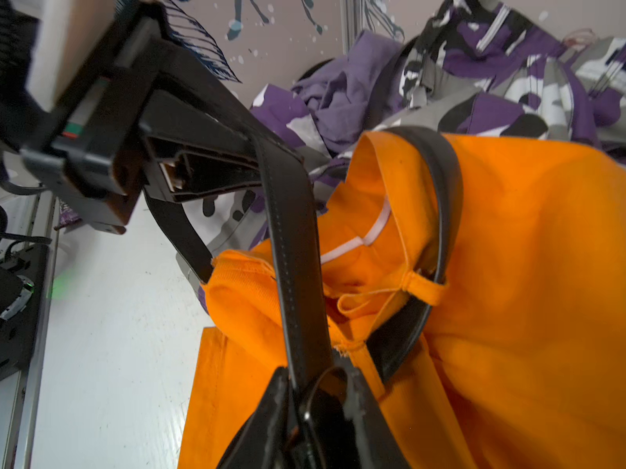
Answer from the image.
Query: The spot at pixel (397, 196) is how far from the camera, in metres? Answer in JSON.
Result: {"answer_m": 0.154}
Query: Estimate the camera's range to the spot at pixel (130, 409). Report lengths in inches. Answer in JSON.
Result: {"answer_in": 9.7}
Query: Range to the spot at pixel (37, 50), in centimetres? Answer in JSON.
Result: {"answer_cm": 9.4}
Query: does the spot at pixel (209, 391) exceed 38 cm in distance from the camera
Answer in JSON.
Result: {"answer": false}
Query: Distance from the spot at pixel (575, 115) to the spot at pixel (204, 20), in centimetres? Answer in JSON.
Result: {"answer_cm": 63.4}
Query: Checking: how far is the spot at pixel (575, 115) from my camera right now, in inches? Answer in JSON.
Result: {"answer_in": 11.0}
